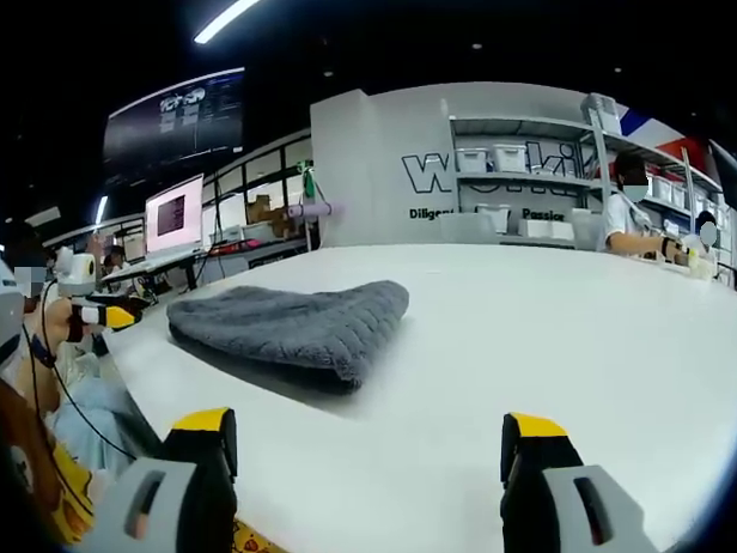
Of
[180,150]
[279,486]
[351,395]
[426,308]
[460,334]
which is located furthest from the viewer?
[180,150]

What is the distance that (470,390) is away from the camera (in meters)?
0.165

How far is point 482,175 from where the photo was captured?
1.748m

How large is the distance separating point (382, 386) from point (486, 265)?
0.474 m

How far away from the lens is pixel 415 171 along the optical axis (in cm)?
243.0

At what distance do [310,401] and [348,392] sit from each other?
0.031 m

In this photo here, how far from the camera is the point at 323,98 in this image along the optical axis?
2.566 meters

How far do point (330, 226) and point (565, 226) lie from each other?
2417 millimetres

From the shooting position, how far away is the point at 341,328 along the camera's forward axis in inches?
8.26

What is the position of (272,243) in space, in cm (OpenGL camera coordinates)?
(-96.6, 33.9, -239.9)

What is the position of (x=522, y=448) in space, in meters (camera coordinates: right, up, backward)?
(0.053, -0.058, -0.060)

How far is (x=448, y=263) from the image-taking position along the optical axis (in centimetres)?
59.7

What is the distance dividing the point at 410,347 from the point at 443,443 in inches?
4.82

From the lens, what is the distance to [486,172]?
5.648 feet

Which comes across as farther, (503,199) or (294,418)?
(503,199)

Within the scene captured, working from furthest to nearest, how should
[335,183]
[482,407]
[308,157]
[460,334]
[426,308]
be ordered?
[308,157] > [335,183] > [426,308] > [460,334] > [482,407]

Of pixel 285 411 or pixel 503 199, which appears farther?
pixel 503 199

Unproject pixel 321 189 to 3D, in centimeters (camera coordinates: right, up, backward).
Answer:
(-55.8, 103.3, -283.8)

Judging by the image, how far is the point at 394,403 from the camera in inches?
6.46

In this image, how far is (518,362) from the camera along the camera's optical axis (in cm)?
18.7

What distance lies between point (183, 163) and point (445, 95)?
8.851 ft

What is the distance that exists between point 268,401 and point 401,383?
10.8cm

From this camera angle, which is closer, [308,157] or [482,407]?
[482,407]
